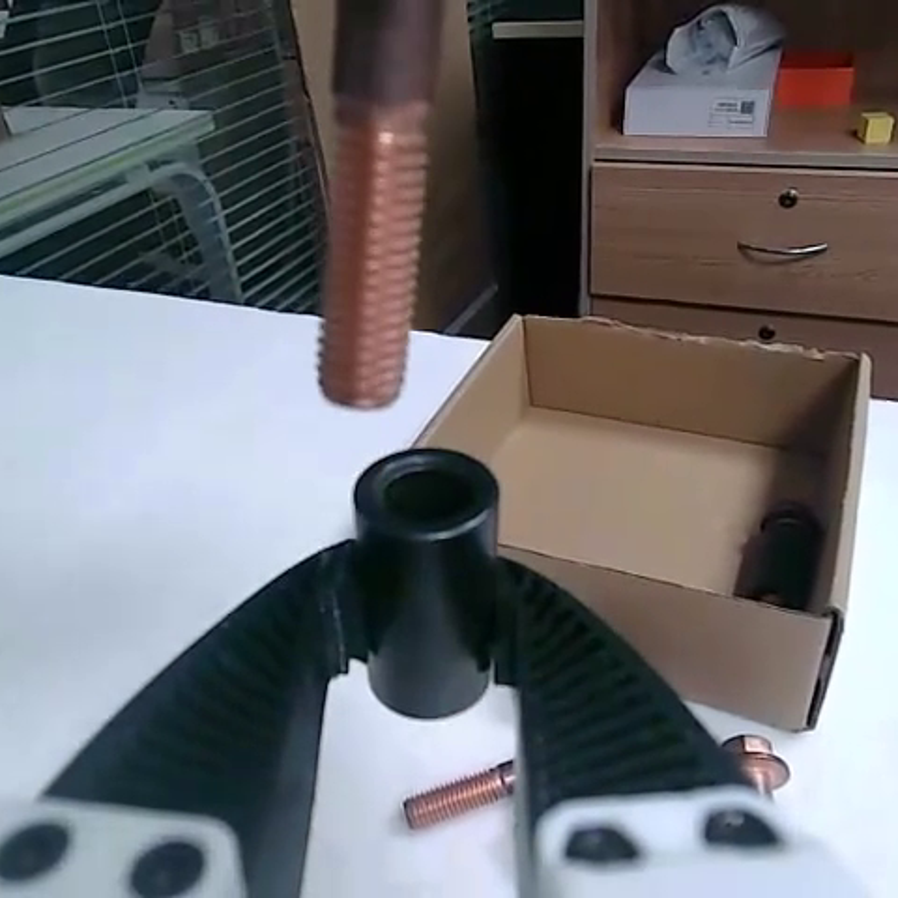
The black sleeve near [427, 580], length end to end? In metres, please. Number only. 0.042
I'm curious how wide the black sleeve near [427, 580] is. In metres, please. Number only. 0.021
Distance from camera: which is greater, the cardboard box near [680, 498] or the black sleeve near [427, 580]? cardboard box
